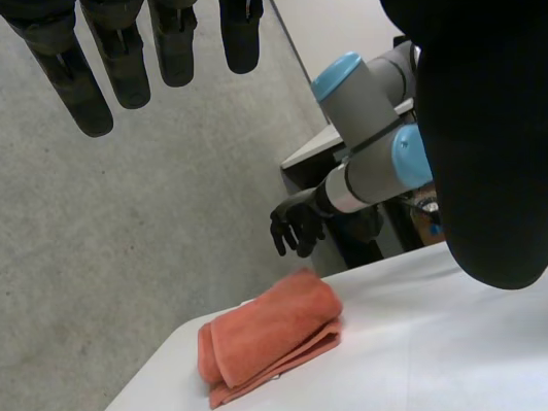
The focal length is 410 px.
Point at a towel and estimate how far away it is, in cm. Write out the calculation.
Location: (270, 338)
Opposite edges: (199, 370), (338, 298)
Size in the image = sqrt((338 - 199)^2 + (370 - 298)^2) = 157 px
True size: about 22.3 cm
Distance = focal length * true size / size in the image = 410 * 22.3 / 157 = 58.2 cm
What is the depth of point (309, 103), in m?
2.515
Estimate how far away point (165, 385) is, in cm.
68.3
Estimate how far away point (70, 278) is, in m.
0.746
